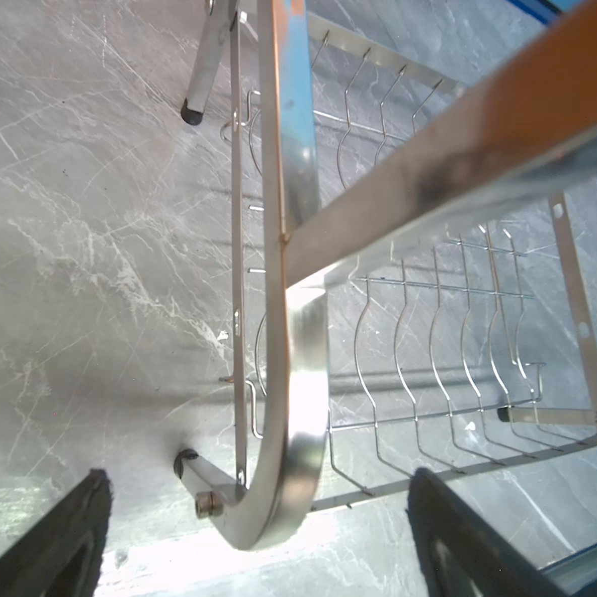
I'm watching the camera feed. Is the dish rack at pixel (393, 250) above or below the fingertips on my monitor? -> Above
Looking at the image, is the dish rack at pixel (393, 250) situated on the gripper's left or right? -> Right
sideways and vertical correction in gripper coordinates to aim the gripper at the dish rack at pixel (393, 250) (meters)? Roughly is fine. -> Right 0.03 m; up 0.06 m
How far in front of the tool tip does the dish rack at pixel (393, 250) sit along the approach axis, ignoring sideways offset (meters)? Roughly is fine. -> 0.02 m
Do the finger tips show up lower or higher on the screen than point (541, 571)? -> Higher
